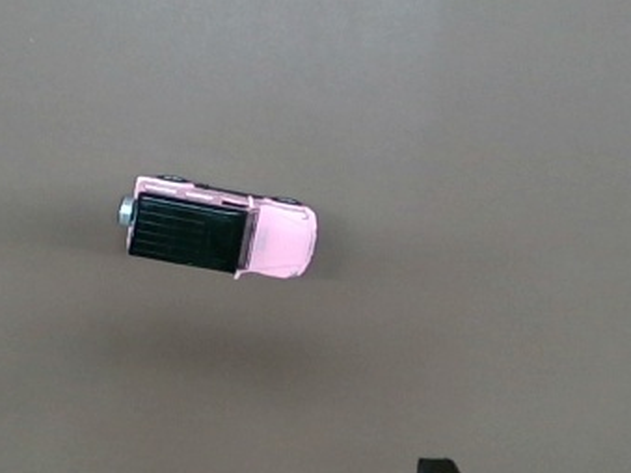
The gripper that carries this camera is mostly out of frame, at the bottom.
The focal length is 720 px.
pre-approach gripper alignment for the pink jeep toy at (181, 222) - Left 3.5 cm; up 2.1 cm.
the pink jeep toy at (181, 222) ahead of fingertips along the gripper's pointing direction - 29.8 cm.
